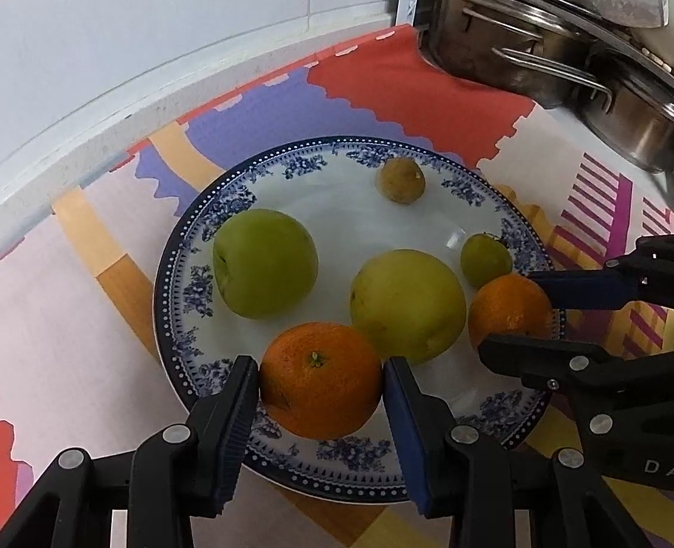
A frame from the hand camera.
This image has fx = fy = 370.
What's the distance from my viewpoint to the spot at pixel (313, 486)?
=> 12.4 centimetres.
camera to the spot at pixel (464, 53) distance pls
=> 31.9 centimetres.
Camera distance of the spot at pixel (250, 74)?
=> 27.4 centimetres.
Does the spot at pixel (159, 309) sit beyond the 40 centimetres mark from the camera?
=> No.
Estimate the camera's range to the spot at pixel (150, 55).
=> 20.7 centimetres.
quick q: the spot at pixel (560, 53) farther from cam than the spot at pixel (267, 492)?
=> Yes.
